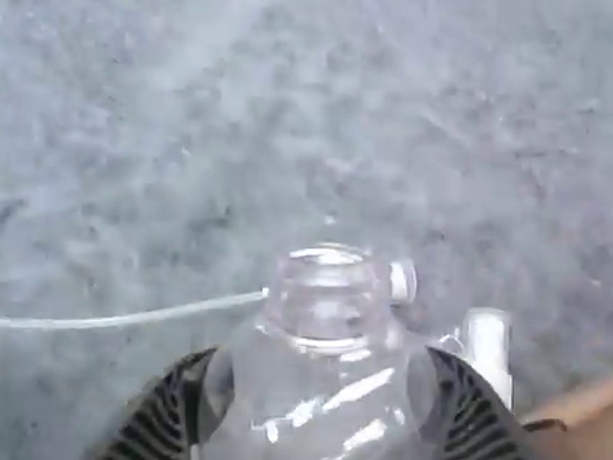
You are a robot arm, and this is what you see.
What's the z-distance of the surface at (x=69, y=389) from the camera?
A) 21.5 cm B) 95.8 cm C) 58.2 cm D) 35.4 cm
Answer:
A)
Calculate the distance from the surface at (x=46, y=169) to the surface at (x=69, y=389).
A) 14.0 cm B) 23.4 cm C) 8.3 cm D) 5.0 cm
Answer:
C)
In terms of distance to the camera, which is greater: the surface at (x=213, y=166) or the surface at (x=344, y=24)?
A) the surface at (x=344, y=24) B) the surface at (x=213, y=166)
Answer:
A)
What's the depth to the surface at (x=46, y=169)?
A) 50.8 cm B) 24.3 cm
Answer:
B)
Distance of the surface at (x=520, y=227) from the lens?
A) 26.6 cm B) 57.9 cm C) 125.7 cm
Answer:
A)
What's the camera's distance to the surface at (x=90, y=195)?
A) 16.5 cm B) 7.7 cm C) 24.2 cm D) 11.2 cm
Answer:
C)
Checking: how far is the surface at (x=129, y=76) from my camera right now?
A) 121.6 cm B) 56.7 cm C) 26.4 cm D) 260.8 cm
Answer:
C)
